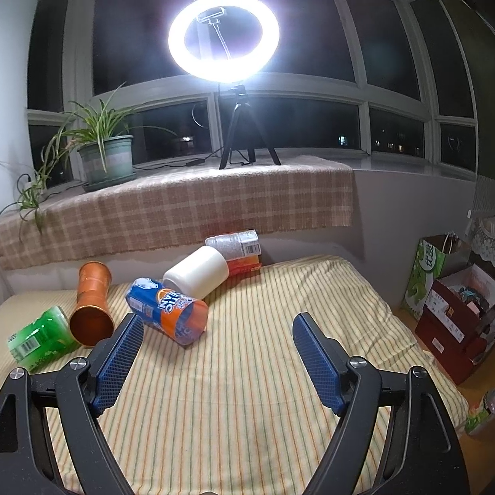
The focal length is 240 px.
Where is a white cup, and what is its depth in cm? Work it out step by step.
Pixel: (195, 270)
Edges: (184, 258), (210, 293)
Apparent size = √((210 - 184)² + (293 - 258)²) = 44 px
True size ≈ 7.0 cm
Depth = focal length × true size / apparent size = 240 × 7.0 / 44 = 38.2 cm
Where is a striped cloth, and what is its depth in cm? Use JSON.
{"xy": [241, 400], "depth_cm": 21.8}
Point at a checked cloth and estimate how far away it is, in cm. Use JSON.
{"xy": [185, 205], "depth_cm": 42.9}
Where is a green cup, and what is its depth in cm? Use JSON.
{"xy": [39, 337], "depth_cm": 25.4}
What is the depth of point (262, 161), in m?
0.530
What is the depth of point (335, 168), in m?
0.417
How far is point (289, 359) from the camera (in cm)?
25.9
